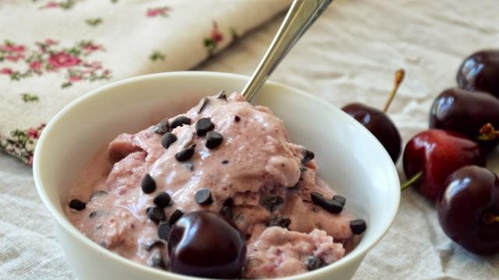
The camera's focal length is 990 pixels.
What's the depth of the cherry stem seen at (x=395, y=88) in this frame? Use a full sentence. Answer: The distance between the lens and the cherry stem seen at (x=395, y=88) is 39.3 centimeters.
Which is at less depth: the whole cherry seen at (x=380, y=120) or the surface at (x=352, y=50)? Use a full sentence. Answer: Between the whole cherry seen at (x=380, y=120) and the surface at (x=352, y=50), the one more in the foreground is the whole cherry seen at (x=380, y=120).
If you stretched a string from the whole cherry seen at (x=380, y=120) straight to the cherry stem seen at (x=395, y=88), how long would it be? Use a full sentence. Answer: The 3D distance between the whole cherry seen at (x=380, y=120) and the cherry stem seen at (x=395, y=88) comes to 1.9 centimeters.
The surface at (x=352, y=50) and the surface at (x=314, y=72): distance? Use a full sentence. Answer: The direct distance between the surface at (x=352, y=50) and the surface at (x=314, y=72) works out to 3.0 centimeters.
